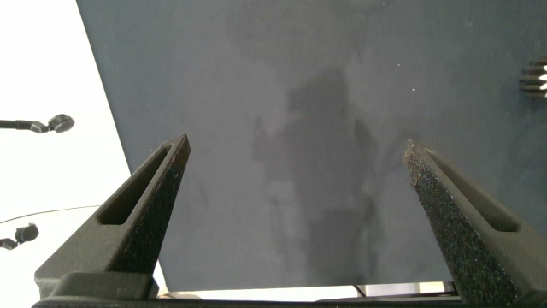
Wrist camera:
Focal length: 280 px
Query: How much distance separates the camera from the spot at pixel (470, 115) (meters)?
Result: 0.269 m
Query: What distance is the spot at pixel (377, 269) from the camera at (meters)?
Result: 0.329 m
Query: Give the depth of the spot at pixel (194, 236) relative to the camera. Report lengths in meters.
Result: 0.356 m
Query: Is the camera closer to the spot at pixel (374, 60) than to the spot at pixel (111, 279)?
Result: No
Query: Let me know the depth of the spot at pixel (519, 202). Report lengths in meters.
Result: 0.283 m
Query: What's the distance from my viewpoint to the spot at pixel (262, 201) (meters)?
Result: 0.329 m
